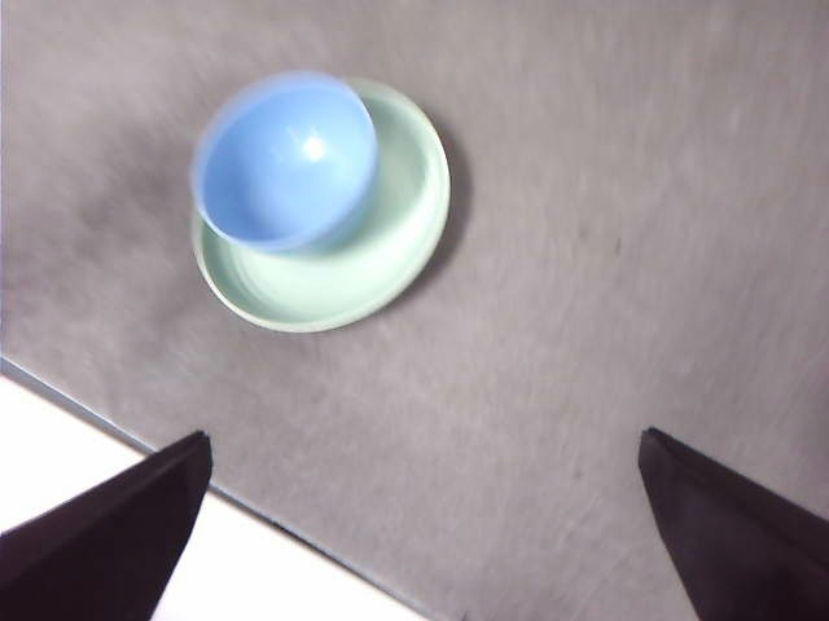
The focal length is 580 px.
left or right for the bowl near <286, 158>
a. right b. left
b. left
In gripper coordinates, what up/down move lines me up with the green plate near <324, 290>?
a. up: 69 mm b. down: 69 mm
b. down: 69 mm
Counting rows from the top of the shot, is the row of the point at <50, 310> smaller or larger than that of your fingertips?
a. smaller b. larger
a. smaller
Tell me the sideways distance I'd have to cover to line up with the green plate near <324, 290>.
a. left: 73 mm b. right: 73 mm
a. left: 73 mm
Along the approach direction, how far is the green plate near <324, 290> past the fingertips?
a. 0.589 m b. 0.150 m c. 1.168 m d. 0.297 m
d. 0.297 m
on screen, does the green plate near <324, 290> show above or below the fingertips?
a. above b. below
a. above
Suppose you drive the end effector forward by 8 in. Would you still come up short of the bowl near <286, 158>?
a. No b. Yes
b. Yes
